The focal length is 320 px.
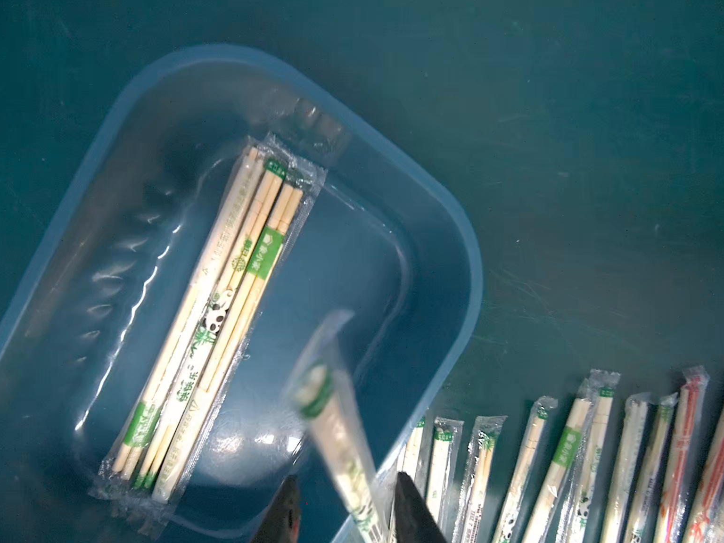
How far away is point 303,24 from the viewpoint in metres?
0.182

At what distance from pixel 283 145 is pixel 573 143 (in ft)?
0.607

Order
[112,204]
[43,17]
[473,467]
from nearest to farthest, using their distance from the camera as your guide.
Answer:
1. [112,204]
2. [43,17]
3. [473,467]

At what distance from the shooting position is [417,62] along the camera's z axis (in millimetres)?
194

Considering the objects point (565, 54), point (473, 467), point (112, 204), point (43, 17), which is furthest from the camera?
point (473, 467)

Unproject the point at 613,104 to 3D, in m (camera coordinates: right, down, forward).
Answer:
(0.162, -0.101, 0.216)

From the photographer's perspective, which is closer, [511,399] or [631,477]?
[511,399]

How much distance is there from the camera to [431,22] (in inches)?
7.61

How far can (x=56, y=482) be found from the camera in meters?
0.173

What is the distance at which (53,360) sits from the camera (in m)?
0.146

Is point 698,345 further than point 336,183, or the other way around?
point 698,345

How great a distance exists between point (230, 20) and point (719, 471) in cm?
46.0

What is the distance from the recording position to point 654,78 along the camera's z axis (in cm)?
21.8

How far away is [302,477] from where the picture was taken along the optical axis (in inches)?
7.95

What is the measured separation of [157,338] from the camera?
18.4 centimetres

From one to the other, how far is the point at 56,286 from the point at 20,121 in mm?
107

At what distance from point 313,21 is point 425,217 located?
0.411 ft

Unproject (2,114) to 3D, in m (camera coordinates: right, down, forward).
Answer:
(-0.192, -0.078, 0.163)

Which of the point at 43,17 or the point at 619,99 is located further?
the point at 619,99

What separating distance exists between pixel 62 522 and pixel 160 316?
12.1 cm

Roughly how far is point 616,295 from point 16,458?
0.373 m

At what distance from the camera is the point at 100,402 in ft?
0.599

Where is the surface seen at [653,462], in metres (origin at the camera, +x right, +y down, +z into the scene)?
(0.224, 0.138, 0.248)
